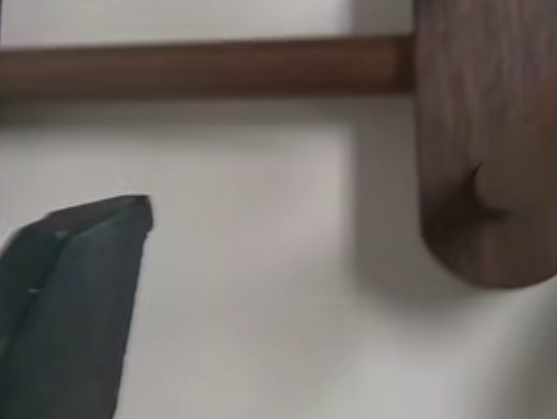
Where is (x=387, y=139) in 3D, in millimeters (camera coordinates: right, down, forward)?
(17, -11, 115)

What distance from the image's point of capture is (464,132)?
102 mm

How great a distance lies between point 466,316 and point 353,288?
1.7 centimetres

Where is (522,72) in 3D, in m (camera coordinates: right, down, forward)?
(0.035, -0.019, 0.102)

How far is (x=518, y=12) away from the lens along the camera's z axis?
102 mm

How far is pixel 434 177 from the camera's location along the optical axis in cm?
10.3

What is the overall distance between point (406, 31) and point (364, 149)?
0.071 feet

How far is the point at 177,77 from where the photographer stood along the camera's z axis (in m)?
0.115

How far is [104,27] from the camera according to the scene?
12.9cm

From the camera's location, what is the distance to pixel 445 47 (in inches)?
4.09

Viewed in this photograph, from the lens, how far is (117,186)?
12.3cm

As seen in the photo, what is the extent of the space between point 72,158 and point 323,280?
1.84 inches

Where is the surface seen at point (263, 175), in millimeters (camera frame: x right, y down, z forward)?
(-2, -5, 118)

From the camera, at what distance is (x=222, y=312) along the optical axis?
0.118m

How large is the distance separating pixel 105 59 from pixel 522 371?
80 millimetres

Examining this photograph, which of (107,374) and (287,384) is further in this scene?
(287,384)

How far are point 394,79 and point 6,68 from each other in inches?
2.46

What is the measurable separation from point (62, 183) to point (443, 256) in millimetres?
64

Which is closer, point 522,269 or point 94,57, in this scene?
point 522,269

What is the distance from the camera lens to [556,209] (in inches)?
3.90
